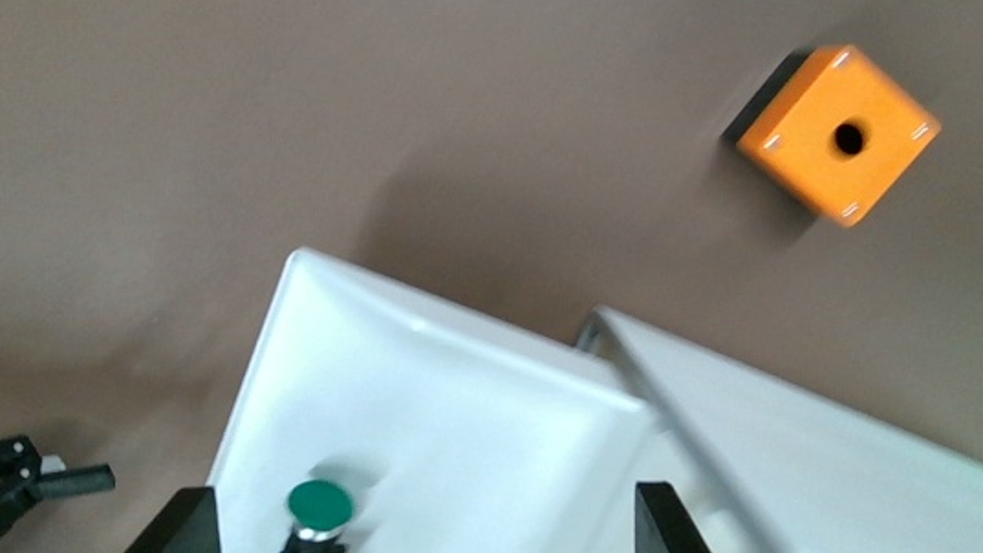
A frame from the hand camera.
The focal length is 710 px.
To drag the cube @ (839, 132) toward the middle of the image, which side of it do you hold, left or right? left
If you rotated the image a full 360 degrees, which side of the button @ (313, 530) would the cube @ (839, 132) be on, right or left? right
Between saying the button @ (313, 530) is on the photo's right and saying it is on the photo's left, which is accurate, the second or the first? the second
